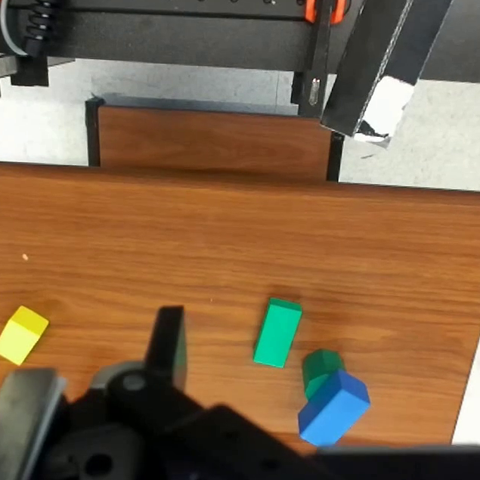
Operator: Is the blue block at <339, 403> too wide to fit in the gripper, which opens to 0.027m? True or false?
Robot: true
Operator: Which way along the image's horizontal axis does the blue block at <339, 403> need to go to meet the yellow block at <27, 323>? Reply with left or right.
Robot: left
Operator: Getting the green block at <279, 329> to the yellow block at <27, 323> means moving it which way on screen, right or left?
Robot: left
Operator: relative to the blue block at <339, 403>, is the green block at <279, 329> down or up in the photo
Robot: up
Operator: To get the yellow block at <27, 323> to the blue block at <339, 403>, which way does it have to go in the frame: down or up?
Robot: down
